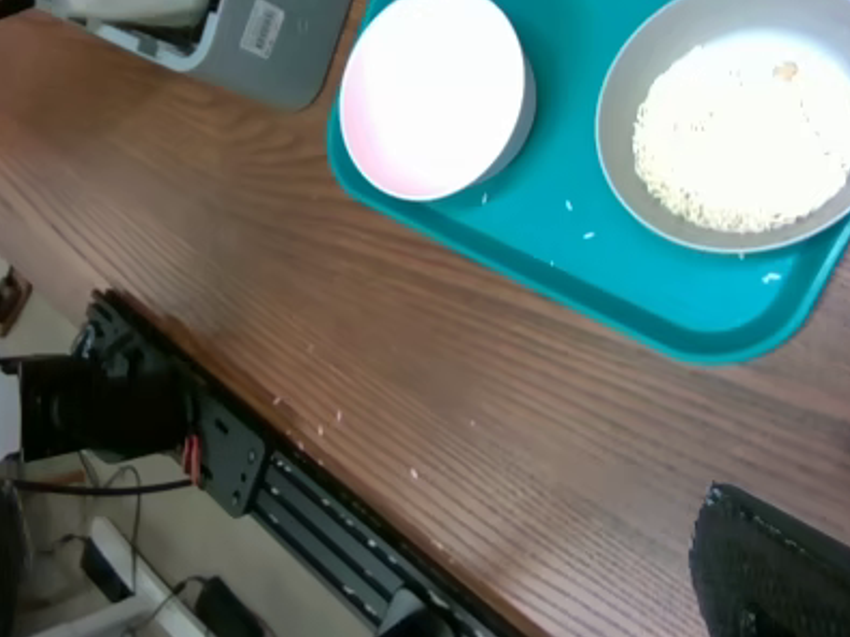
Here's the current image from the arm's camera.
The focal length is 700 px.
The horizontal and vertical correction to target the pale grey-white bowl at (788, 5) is 0.187 m to the right and 0.049 m up.
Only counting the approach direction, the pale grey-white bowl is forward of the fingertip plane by 0.251 m.
